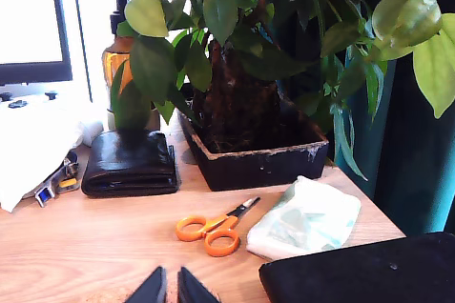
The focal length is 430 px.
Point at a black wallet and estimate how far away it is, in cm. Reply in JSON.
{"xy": [132, 162], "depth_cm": 43.9}
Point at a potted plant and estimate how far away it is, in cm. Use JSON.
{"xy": [241, 1], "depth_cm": 34.2}
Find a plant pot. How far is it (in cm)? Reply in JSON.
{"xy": [269, 167], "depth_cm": 42.1}
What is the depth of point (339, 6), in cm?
36.5
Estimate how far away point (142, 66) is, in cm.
38.9
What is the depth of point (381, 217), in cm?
37.6
